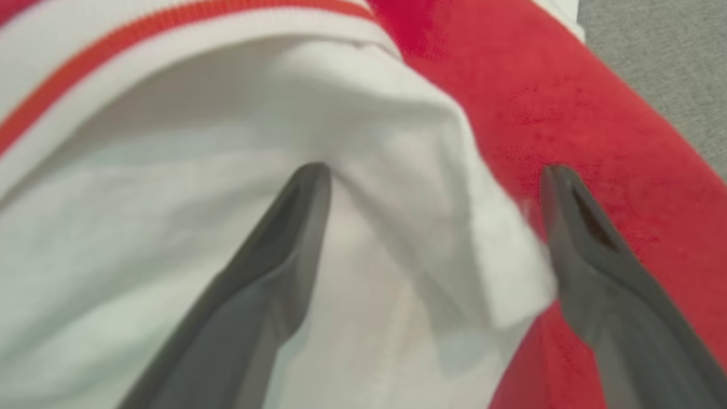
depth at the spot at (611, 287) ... 0.073 metres
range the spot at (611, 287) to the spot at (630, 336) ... 0.007 metres
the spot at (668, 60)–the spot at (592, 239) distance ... 0.158 metres
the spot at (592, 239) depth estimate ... 0.081 metres
